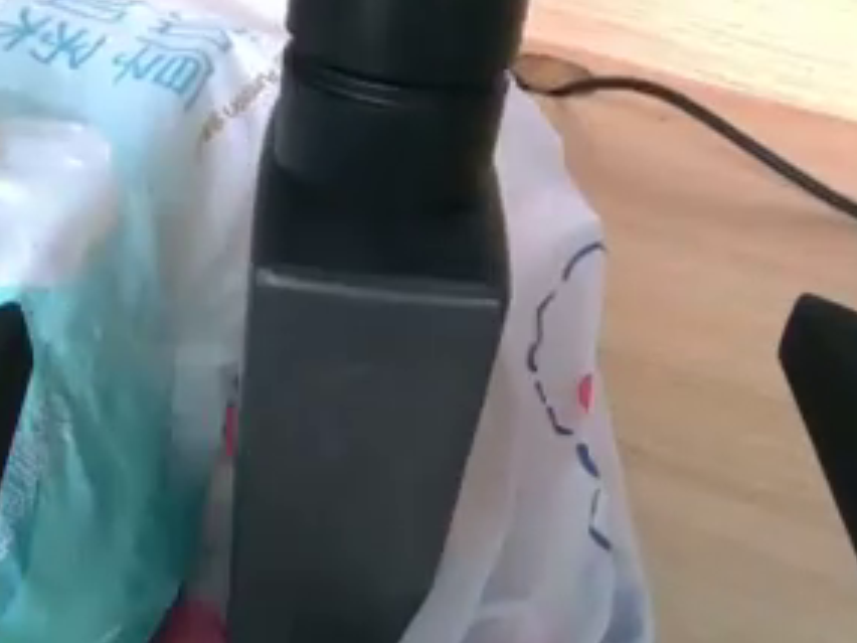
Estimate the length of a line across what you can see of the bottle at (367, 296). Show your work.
True span ≈ 3.1 cm
Edges: (248, 287), (506, 307)
Span in pixels = √((506 - 248)² + (307 - 287)²) = 259 px
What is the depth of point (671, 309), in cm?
30.8
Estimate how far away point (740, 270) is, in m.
0.333
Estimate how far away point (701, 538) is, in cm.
23.7
